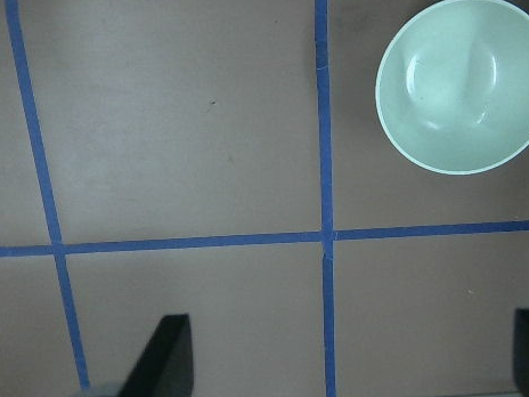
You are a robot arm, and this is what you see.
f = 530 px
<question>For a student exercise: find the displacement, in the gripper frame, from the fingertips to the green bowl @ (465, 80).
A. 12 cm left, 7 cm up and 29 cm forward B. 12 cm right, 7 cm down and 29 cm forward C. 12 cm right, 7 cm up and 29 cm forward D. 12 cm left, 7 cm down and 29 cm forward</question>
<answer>C</answer>
